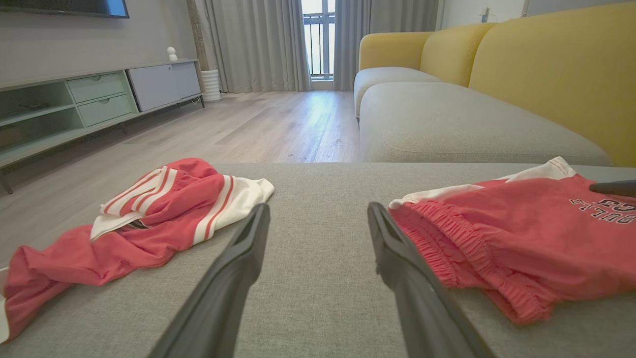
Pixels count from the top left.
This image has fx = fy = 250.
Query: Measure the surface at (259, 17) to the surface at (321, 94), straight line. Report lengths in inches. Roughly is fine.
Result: Straight line: 53 inches.
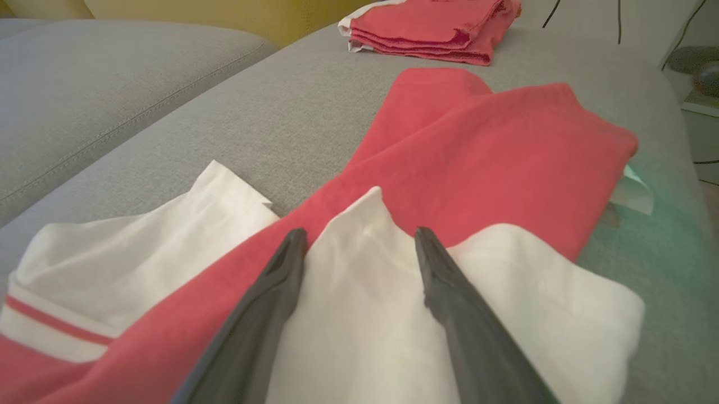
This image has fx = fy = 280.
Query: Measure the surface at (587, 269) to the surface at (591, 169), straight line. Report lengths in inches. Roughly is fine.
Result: Straight line: 2 inches.
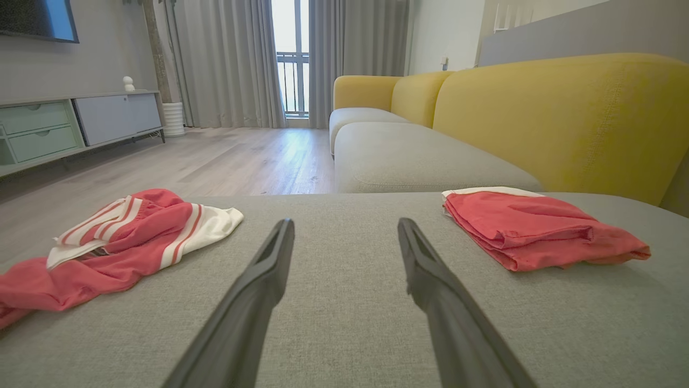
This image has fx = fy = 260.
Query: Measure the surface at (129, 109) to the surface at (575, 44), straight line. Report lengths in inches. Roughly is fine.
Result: Straight line: 117 inches.
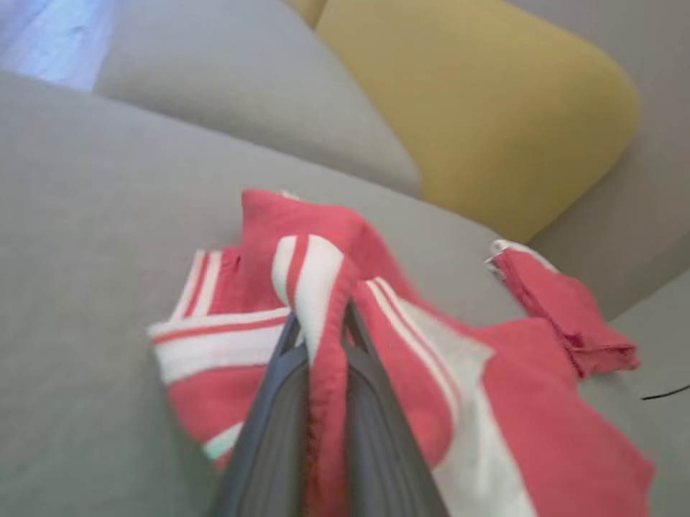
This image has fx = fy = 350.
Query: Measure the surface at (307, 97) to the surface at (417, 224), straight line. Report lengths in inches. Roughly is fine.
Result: Straight line: 13 inches.
